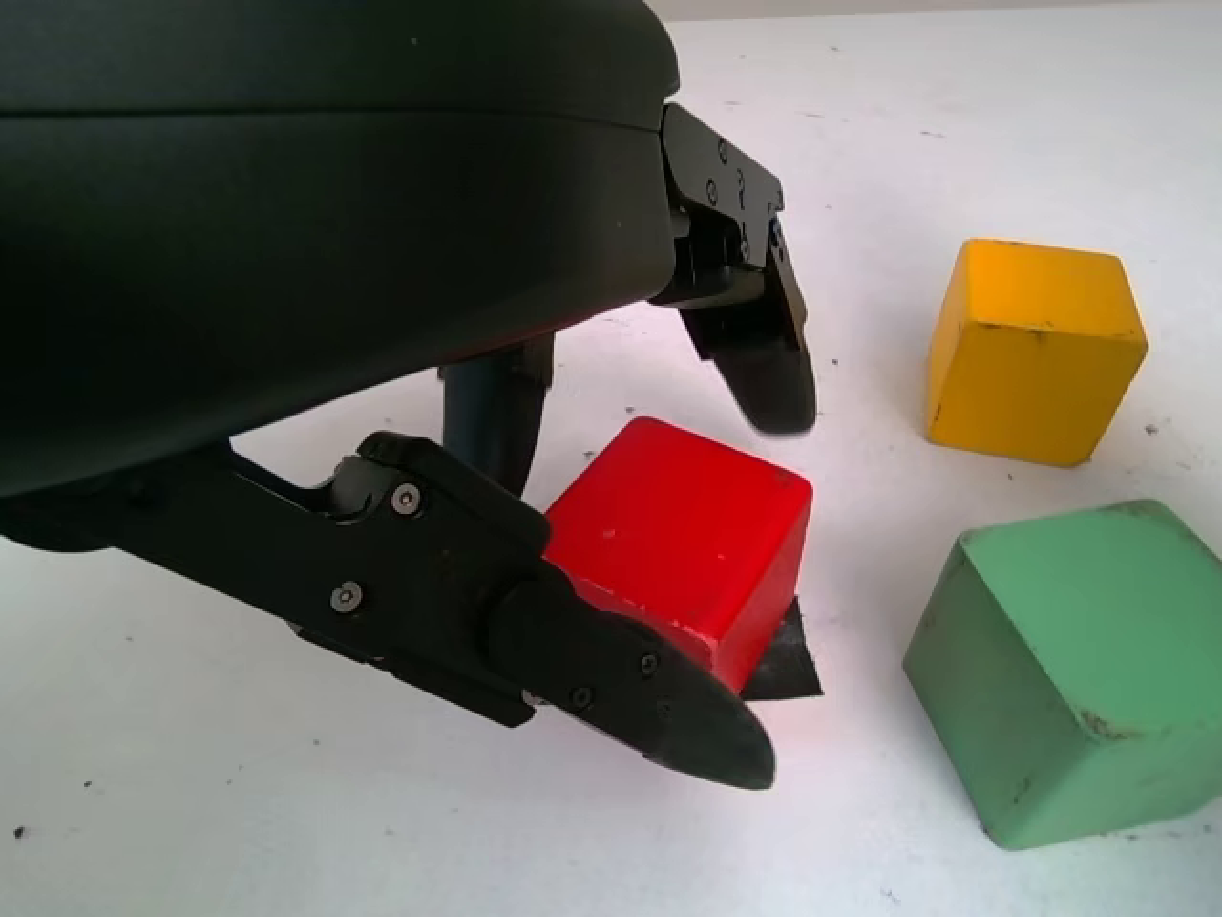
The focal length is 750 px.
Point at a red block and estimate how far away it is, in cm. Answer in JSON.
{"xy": [680, 530], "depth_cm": 14.9}
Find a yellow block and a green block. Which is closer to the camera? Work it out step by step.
Yellow block: at (1037, 348), depth ≈ 20.1 cm
Green block: at (1062, 663), depth ≈ 13.0 cm
Depths: 13.0 < 20.1
Answer: green block
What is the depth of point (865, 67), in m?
0.391
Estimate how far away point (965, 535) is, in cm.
14.8
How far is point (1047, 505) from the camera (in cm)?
21.7
